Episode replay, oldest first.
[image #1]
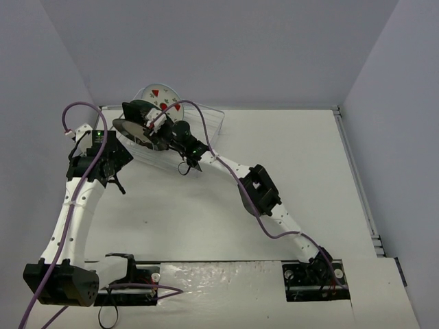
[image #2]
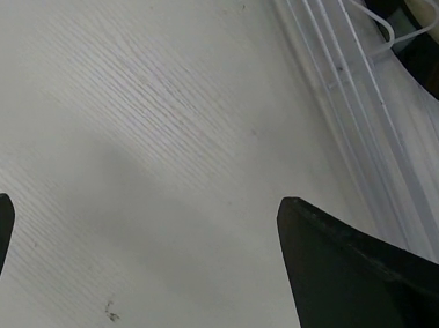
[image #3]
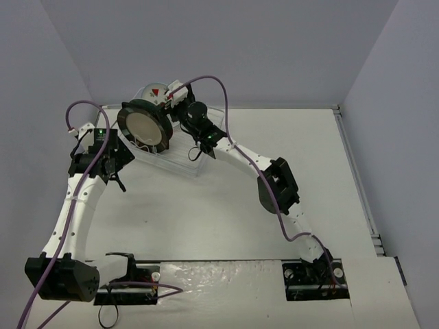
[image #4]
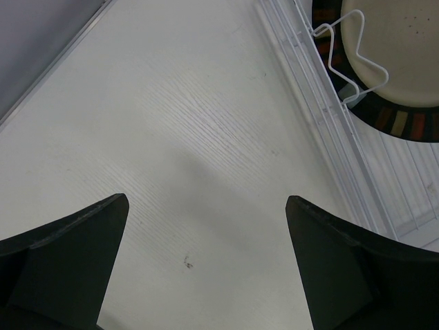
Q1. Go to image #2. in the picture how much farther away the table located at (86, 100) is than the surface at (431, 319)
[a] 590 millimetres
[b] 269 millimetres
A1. b

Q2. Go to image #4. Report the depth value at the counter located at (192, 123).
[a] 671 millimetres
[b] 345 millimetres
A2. b

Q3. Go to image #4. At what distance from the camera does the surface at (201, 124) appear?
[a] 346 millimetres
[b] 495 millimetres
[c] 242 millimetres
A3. a

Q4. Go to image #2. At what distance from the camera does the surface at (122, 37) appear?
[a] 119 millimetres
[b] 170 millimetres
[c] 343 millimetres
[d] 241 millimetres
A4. c

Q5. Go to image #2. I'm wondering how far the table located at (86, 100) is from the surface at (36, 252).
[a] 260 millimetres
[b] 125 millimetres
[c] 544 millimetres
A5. b

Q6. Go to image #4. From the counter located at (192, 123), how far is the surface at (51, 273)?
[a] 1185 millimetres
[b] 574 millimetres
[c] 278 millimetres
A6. c

